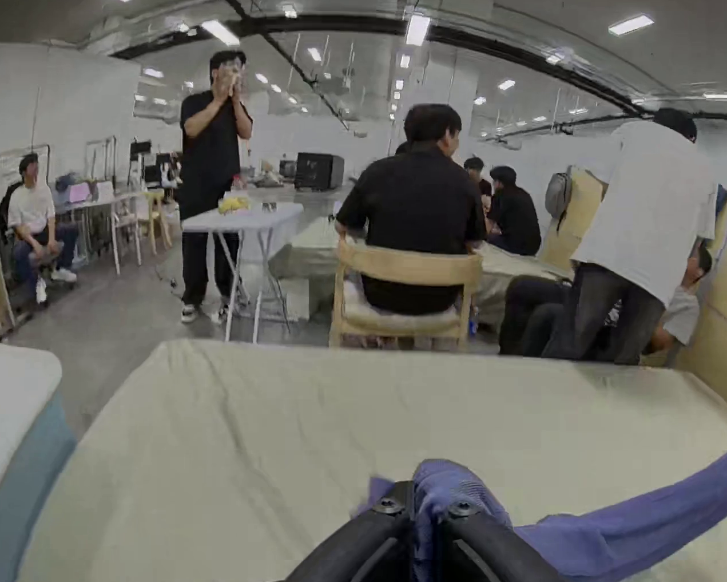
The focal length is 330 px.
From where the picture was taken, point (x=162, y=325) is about 74.8 inches away.
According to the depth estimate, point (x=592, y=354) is 36.7 inches from the camera.
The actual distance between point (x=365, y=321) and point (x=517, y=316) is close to 31.4 inches.
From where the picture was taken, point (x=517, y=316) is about 58.1 inches away.
